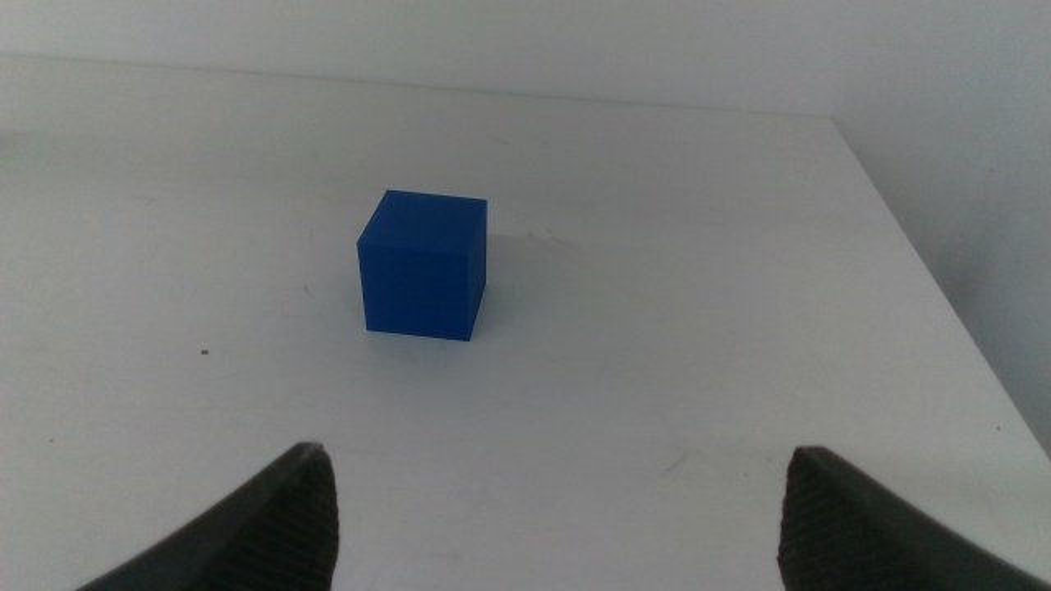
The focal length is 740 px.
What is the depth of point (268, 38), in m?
0.62
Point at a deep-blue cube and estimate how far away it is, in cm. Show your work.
Pixel: (421, 243)
Endpoints: (414, 333), (428, 194)
Span in the image = √((428 − 414)² + (333 − 194)²) = 140 px
Actual span ≈ 7.0 cm
Distance from the camera = focal length × actual span ÷ span in the image = 740 × 7.0 ÷ 140 = 37.0 cm
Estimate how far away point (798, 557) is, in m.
0.11
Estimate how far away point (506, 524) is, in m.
0.28
